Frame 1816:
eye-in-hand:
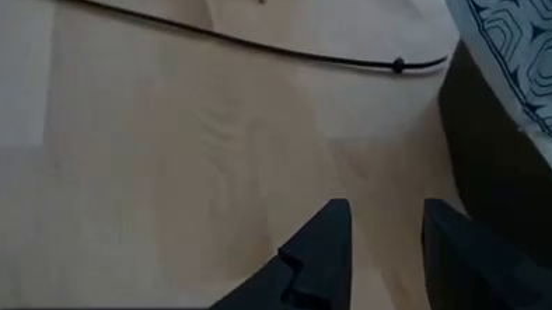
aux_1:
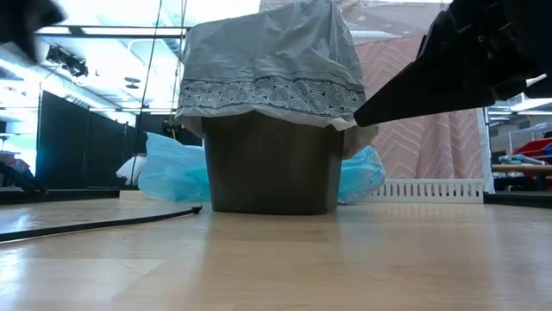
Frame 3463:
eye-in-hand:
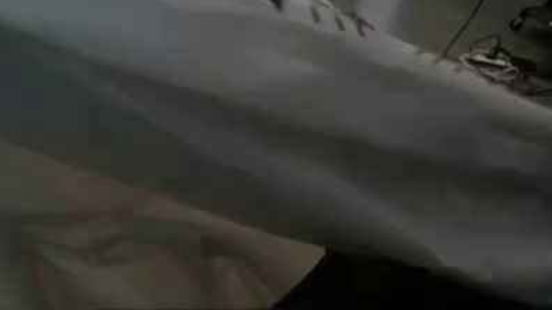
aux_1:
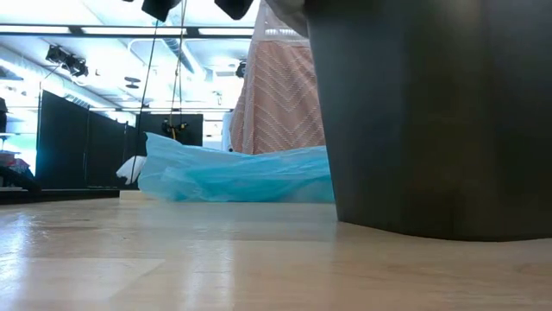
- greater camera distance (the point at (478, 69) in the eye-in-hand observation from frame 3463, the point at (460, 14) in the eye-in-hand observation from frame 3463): The point at (460, 14) in the eye-in-hand observation from frame 3463.
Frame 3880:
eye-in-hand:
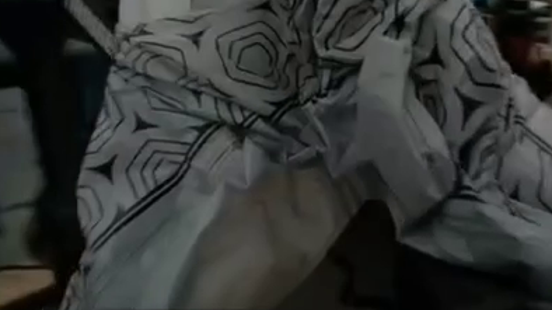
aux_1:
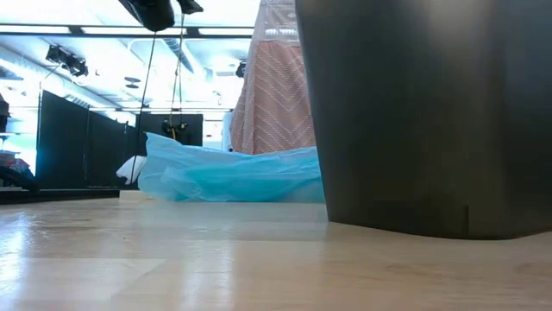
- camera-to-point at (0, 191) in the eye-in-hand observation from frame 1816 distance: 19.3 cm.
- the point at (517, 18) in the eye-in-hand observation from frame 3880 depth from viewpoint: 227.2 cm.
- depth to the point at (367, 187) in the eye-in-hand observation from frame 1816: 22.6 cm.
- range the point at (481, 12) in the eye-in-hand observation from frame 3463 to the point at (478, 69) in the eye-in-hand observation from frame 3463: 69.8 cm.
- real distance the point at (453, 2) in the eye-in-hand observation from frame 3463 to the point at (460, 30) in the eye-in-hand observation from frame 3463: 38.2 cm.
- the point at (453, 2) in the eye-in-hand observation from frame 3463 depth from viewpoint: 262.1 cm.
